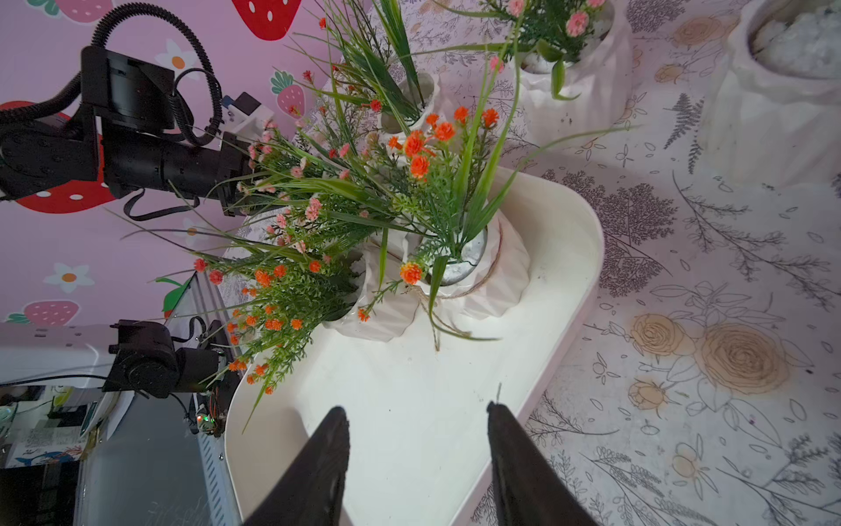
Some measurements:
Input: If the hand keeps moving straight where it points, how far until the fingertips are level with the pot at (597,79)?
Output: 7.8 in
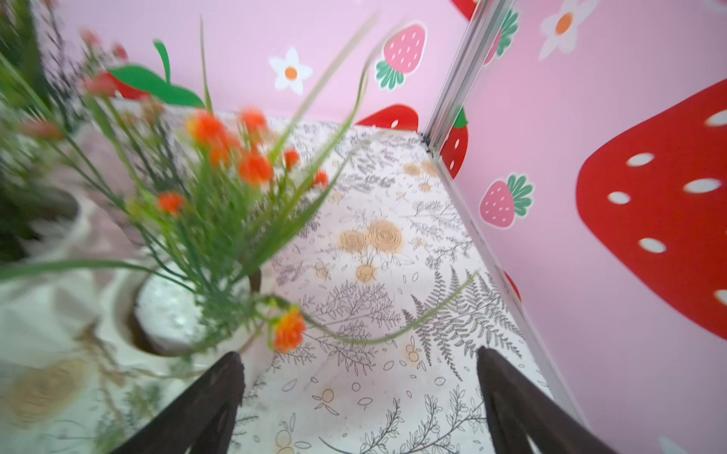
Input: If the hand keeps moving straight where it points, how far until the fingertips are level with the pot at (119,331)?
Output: 1.1 in
